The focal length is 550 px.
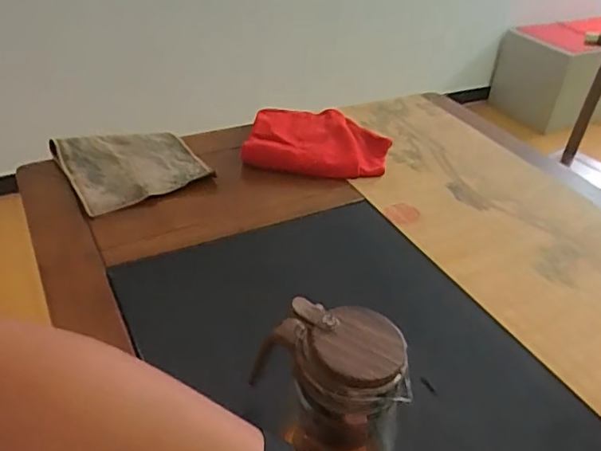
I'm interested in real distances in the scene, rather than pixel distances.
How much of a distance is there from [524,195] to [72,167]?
65.8cm

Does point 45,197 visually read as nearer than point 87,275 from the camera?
No

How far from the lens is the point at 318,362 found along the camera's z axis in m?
0.37

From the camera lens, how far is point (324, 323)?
1.314 feet

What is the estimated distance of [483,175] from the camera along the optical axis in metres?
0.84

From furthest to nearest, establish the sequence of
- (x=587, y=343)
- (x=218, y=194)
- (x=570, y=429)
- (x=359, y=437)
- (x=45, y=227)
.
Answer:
(x=218, y=194) → (x=45, y=227) → (x=587, y=343) → (x=570, y=429) → (x=359, y=437)

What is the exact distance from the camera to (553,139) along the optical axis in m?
2.56

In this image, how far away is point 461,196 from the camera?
0.81 metres

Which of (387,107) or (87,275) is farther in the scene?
(387,107)

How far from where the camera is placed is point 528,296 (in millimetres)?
646

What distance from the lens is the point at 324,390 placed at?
37.8 centimetres

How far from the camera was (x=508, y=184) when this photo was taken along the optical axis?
2.725 feet

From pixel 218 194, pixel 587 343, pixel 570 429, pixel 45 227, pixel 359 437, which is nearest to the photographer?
pixel 359 437

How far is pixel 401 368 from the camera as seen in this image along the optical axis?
14.99 inches

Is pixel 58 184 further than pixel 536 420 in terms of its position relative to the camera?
Yes

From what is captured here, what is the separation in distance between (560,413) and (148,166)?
2.008ft

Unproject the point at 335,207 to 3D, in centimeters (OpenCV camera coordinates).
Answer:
(5.0, -2.5, 76.7)

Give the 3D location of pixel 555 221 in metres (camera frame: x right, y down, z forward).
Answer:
(0.354, -0.006, 0.757)

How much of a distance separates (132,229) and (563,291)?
541mm

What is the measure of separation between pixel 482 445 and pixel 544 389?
0.290ft

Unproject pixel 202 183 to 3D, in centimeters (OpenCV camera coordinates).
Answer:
(-13.9, -5.9, 77.5)

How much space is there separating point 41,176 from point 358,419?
1.994 feet

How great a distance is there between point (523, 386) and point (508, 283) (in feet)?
0.50
